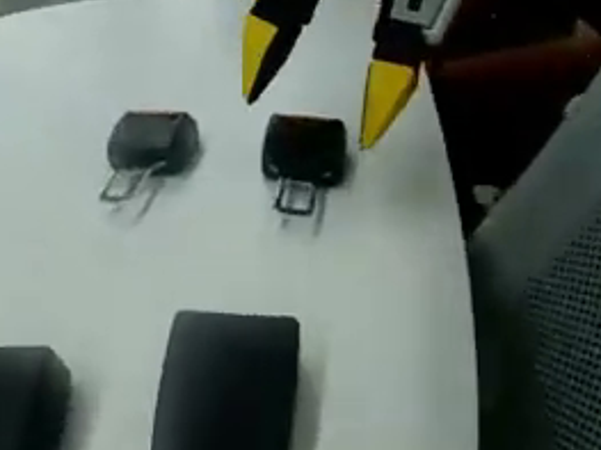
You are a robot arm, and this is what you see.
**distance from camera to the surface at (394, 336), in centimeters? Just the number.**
21.1

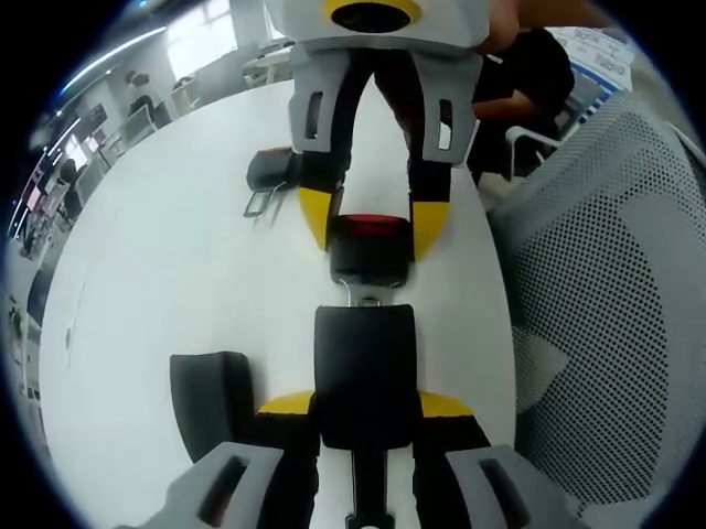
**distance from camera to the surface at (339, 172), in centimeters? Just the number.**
12.5

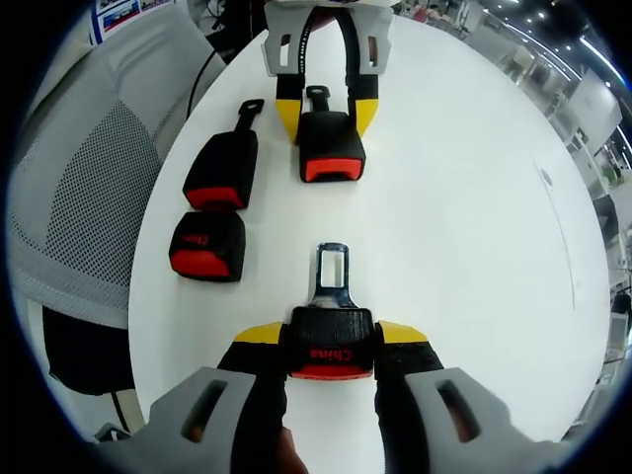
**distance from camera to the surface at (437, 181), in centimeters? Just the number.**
18.3

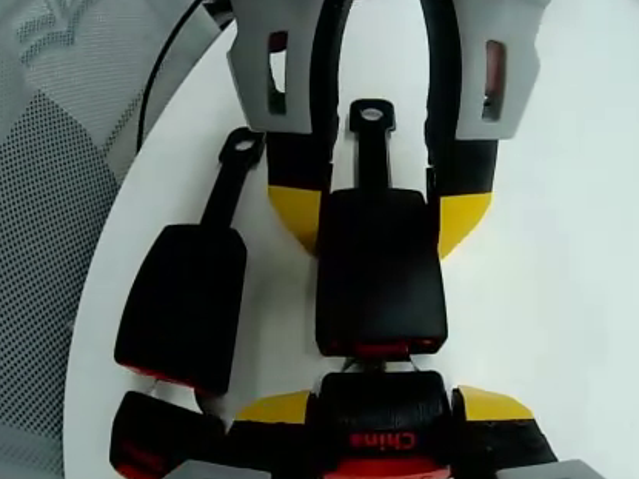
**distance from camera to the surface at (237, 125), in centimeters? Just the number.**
21.3

